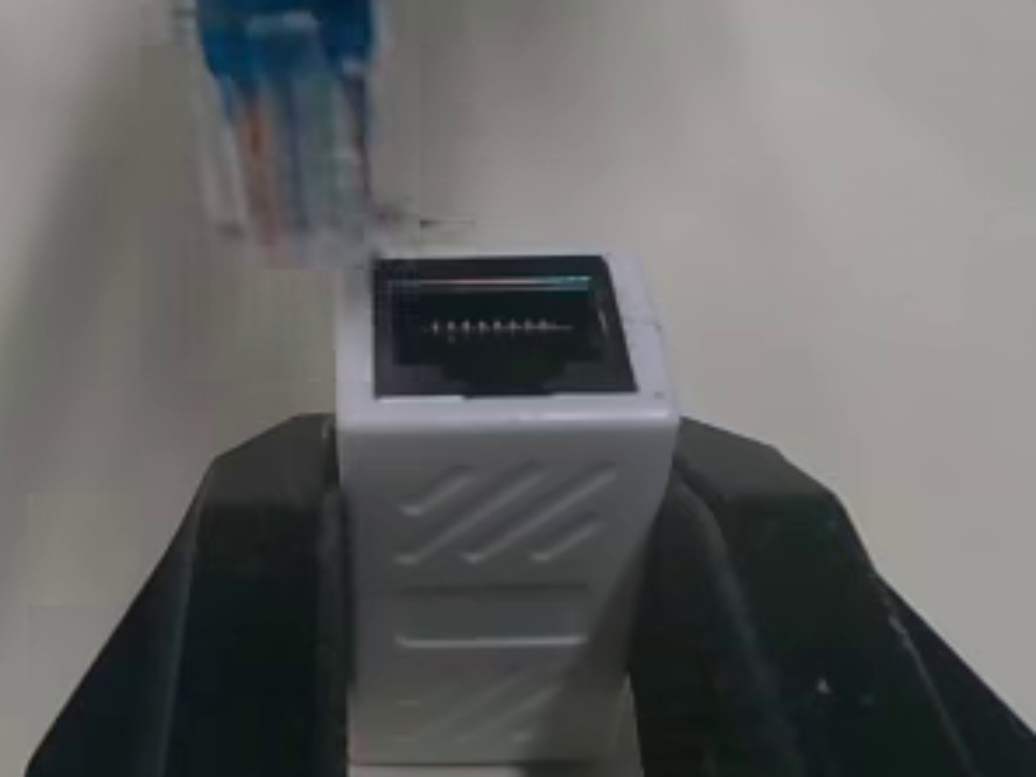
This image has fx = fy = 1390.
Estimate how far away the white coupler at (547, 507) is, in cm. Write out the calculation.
Real size ≈ 1.8 cm
Opposite edges: (348, 507), (656, 507)
Size in the image = 656 − 348 = 308 px
Distance from the camera = focal length × real size / size in the image = 1390 × 1.8 / 308 = 8.1 cm
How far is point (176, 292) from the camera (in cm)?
14.7
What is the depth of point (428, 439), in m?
0.08
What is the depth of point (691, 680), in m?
0.08
